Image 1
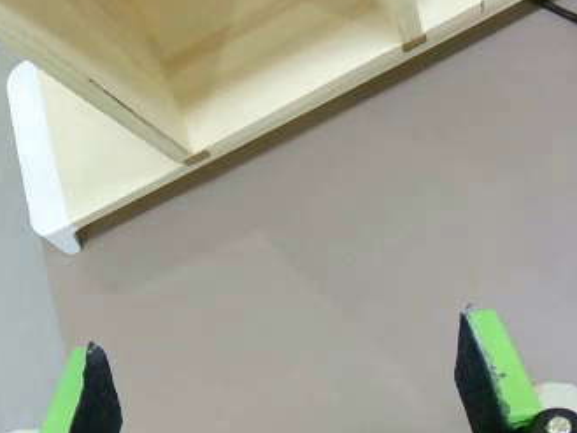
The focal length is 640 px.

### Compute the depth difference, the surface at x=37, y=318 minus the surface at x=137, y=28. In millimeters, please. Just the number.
966

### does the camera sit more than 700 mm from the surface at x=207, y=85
No

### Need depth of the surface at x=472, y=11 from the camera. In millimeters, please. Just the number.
454

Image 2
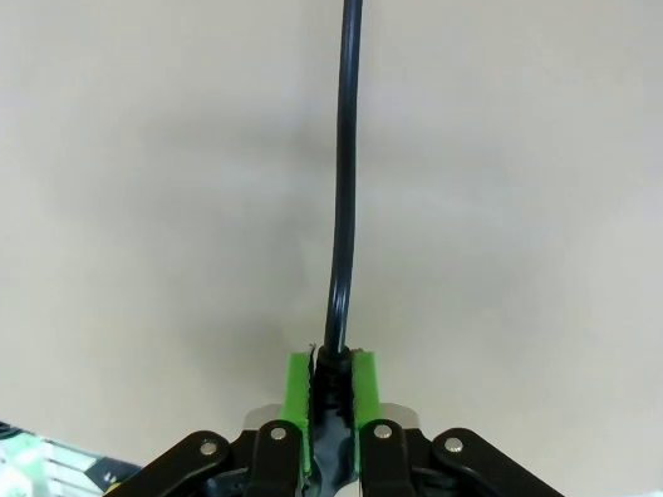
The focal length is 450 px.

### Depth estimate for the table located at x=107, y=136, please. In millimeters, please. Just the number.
204

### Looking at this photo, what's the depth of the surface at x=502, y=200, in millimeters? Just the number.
211

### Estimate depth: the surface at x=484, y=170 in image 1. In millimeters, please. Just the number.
489

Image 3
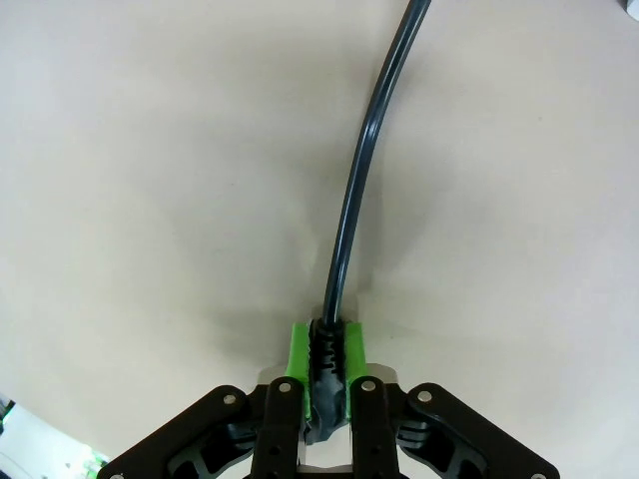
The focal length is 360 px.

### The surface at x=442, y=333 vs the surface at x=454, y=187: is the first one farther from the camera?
Yes

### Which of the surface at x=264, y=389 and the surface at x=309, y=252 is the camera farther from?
surface at x=309, y=252

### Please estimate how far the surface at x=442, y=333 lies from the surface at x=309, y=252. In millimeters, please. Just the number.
73

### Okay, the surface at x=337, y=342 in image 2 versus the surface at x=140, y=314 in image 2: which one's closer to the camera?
surface at x=337, y=342 in image 2

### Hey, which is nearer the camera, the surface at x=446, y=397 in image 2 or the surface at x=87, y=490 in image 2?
surface at x=446, y=397 in image 2

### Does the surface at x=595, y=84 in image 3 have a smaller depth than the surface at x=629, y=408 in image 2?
Yes

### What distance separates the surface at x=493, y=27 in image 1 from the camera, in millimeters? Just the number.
510

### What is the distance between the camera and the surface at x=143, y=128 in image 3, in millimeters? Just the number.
134

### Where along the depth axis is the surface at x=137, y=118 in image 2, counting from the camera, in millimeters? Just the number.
202

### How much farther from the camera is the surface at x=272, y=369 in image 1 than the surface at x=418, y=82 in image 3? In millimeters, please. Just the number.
381

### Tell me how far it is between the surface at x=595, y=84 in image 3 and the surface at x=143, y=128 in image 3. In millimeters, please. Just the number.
194

